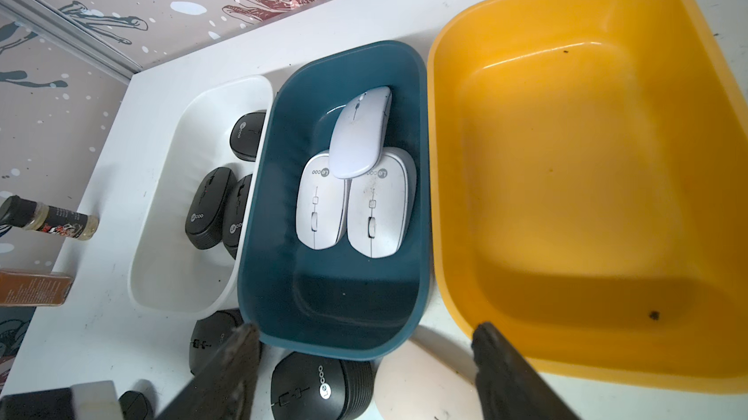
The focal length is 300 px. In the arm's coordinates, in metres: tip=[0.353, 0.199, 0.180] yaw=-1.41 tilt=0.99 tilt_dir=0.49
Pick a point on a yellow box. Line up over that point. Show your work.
Yellow box: at (587, 181)
Going straight down, the gripper lands at: (461, 330)
Offset right in the picture ≈ 0.106 m
Offset up in the picture ≈ 0.097 m
Picture right, in the arm's axes = (cos(yaw), sin(yaw)) = (cos(-1.41), sin(-1.41)) = (0.160, -0.987)
Picture up, in the arm's axes = (-sin(yaw), cos(yaw)) = (0.987, 0.160)
Move = offset right * picture right + offset up * picture up = 0.106 * (0.160, -0.987) + 0.097 * (0.987, 0.160) = (0.113, -0.089) m
Target = tip + move = (0.353, 0.199) + (0.113, -0.089) = (0.466, 0.110) m
Distance to move = sqrt(0.113^2 + (-0.089)^2) = 0.144 m
Lined up to begin with (within 0.02 m)? 0.144 >= 0.02, so no
